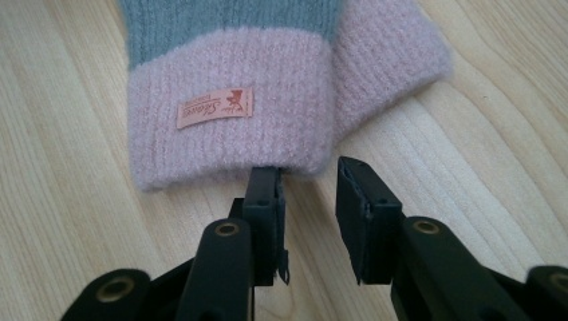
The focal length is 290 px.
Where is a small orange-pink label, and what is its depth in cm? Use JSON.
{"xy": [225, 103], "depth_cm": 10.8}
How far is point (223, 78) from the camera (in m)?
0.11
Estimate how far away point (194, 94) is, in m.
0.11
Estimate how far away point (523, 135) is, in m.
0.12
